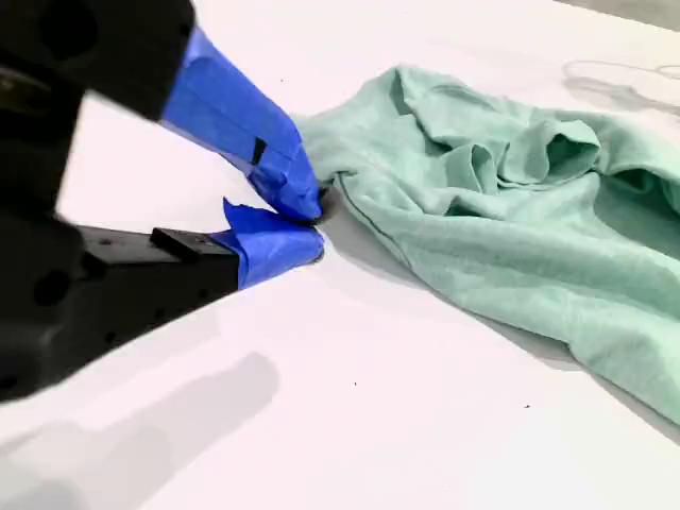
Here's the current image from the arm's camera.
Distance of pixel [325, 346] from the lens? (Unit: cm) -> 16.1 centimetres
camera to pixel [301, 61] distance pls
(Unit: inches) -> 13.5 inches
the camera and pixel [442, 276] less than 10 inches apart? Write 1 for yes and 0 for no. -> 1
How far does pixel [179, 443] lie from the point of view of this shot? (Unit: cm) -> 13.3 centimetres
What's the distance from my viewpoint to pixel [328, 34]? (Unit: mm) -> 391 millimetres
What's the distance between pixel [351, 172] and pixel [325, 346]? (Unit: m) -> 0.083 metres
